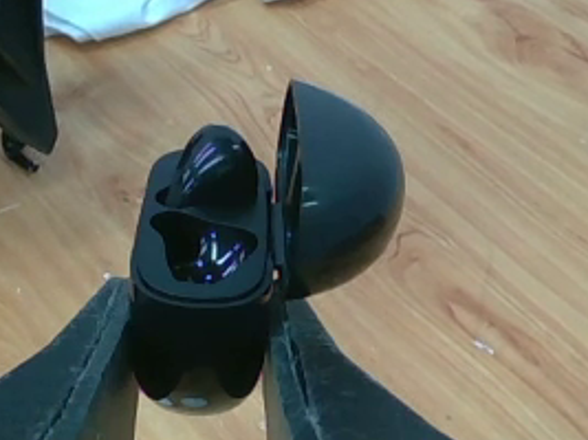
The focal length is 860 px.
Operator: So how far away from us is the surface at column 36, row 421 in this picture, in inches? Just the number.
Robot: 3
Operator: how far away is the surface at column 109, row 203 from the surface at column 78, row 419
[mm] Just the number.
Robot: 344
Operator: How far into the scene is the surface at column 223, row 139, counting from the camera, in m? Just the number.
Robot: 0.14
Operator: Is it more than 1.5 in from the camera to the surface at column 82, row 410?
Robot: Yes
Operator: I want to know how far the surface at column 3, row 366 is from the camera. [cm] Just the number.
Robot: 35
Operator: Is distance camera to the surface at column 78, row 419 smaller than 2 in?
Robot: No
